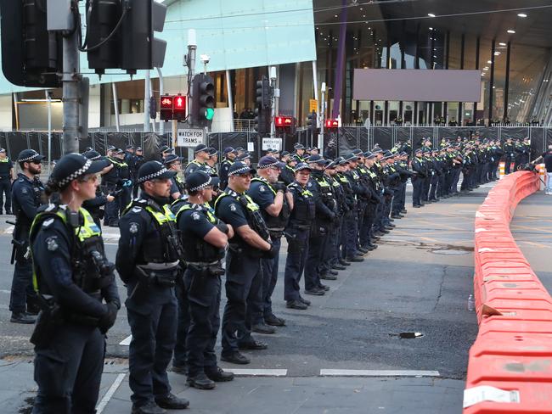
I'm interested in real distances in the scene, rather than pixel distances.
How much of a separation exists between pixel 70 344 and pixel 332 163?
985cm

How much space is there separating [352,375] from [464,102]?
47.0 meters

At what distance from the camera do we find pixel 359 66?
203 feet

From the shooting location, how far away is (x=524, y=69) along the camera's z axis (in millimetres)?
69250

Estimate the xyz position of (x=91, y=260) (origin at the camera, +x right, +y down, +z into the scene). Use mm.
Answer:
(-1131, 330, 5098)

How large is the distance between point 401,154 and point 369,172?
24.3 ft

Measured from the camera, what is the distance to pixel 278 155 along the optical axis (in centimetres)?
2102

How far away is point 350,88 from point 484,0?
16447mm

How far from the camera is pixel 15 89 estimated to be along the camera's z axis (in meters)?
47.7

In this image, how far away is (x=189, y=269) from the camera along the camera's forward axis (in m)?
7.50

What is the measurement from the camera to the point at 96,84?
159 ft

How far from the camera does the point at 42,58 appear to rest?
665cm

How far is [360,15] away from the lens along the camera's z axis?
177 ft

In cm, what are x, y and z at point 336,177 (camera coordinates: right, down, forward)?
(109, -53, 1499)

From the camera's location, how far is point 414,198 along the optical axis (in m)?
27.7

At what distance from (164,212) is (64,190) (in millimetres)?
1547

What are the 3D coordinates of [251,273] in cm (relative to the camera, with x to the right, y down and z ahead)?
(-25, 69, 859)

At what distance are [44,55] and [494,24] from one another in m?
50.6

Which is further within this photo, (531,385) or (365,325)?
(365,325)

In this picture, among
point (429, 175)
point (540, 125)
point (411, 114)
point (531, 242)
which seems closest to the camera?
point (531, 242)

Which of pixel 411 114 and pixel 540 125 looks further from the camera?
pixel 411 114

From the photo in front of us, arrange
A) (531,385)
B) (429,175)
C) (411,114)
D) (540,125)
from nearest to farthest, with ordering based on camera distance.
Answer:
(531,385)
(429,175)
(540,125)
(411,114)

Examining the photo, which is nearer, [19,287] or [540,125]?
[19,287]
